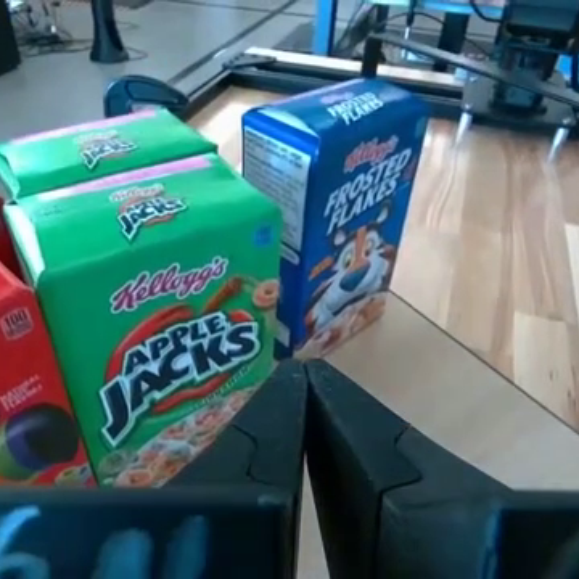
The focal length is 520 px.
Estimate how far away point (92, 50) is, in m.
3.61
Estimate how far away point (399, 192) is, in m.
0.24
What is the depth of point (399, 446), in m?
0.07
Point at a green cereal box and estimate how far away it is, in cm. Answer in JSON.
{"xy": [148, 243], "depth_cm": 13.8}
